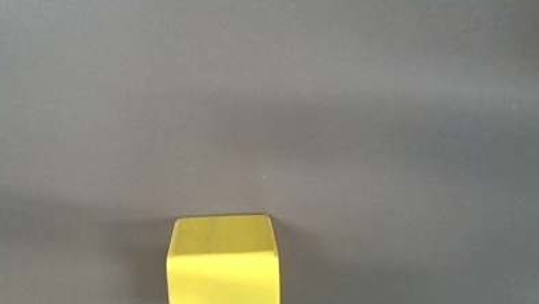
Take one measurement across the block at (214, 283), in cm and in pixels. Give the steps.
True span ~ 5.0 cm
Edges: (167, 286), (281, 281)
Span in the image = sqrt((281 - 167)**2 + (286 - 281)**2) = 114 px
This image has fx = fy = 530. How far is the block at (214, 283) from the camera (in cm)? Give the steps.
Distance from the camera = focal length * true span / span in the image = 530 * 5.0 / 114 = 23.2 cm
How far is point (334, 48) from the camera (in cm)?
25.5
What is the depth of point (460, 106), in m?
0.26
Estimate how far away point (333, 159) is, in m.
0.27
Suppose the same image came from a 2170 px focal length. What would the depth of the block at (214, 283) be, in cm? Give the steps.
Distance from the camera = focal length * true span / span in the image = 2170 * 5.0 / 114 = 95.2 cm
